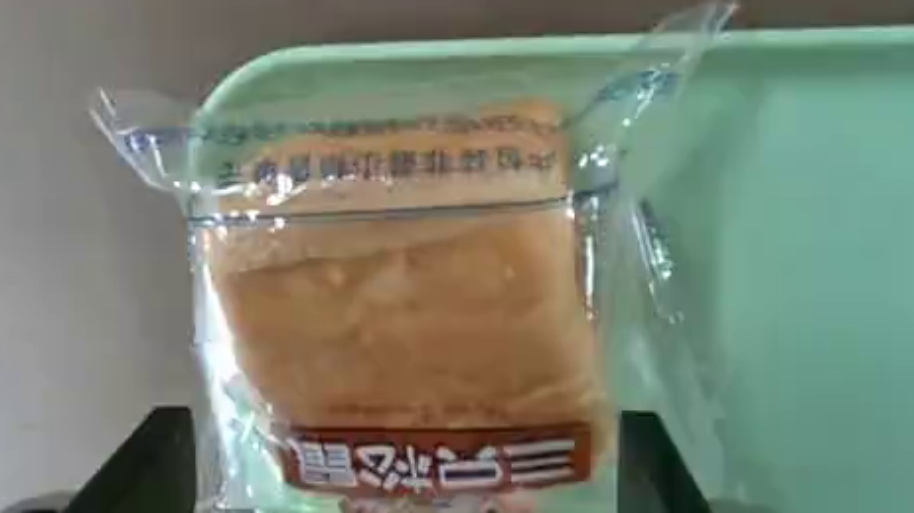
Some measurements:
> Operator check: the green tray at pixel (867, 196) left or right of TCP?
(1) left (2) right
2
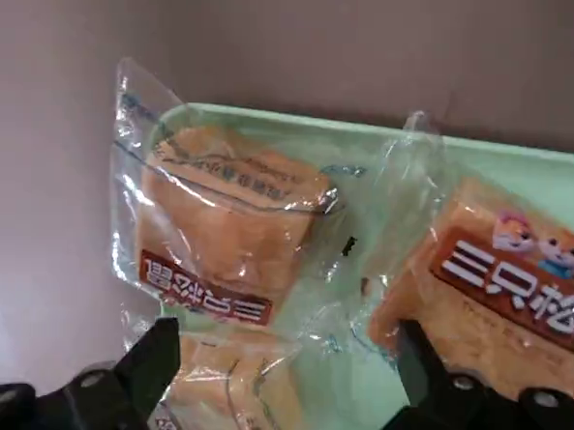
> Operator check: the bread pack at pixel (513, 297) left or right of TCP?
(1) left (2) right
2
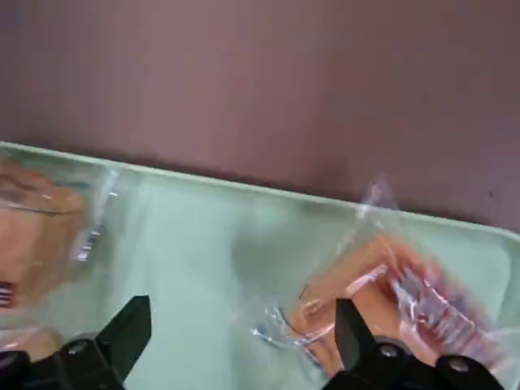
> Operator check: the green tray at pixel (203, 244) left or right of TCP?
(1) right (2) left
2
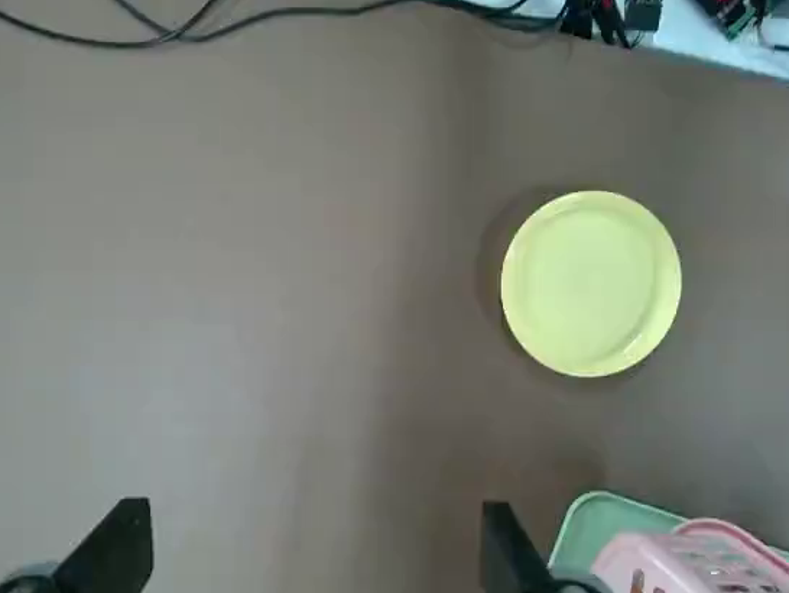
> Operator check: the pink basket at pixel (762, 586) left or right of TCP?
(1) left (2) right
2
